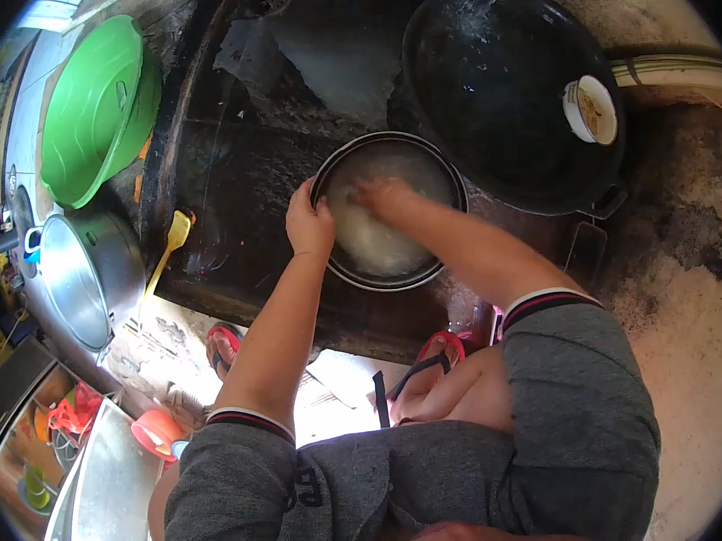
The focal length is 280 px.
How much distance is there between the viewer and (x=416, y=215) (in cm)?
35.2

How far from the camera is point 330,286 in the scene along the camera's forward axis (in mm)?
592

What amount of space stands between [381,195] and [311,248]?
5.52 inches

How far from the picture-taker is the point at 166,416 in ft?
2.221

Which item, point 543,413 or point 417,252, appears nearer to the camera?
point 543,413

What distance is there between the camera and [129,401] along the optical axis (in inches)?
27.90

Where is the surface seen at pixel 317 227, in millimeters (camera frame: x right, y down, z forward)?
(-57, -57, 361)

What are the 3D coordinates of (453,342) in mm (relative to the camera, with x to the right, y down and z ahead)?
(189, 146, 534)

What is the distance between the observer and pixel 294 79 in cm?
43.2

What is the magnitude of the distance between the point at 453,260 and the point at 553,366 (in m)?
0.179

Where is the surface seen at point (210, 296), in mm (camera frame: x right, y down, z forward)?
(-338, 57, 556)

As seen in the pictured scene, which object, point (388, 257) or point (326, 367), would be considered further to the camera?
point (326, 367)

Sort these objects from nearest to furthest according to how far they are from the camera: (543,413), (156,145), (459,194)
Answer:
(543,413) → (459,194) → (156,145)

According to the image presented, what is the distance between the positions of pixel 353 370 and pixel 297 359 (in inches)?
11.40

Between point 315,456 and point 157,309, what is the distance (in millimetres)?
560

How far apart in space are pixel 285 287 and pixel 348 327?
299mm

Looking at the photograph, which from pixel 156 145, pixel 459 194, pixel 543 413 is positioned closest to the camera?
pixel 543 413

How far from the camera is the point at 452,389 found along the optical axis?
0.300m

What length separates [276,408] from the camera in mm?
243

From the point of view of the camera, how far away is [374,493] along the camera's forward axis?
5.70 inches

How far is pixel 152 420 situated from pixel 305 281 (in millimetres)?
876

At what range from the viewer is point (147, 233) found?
47.8 centimetres
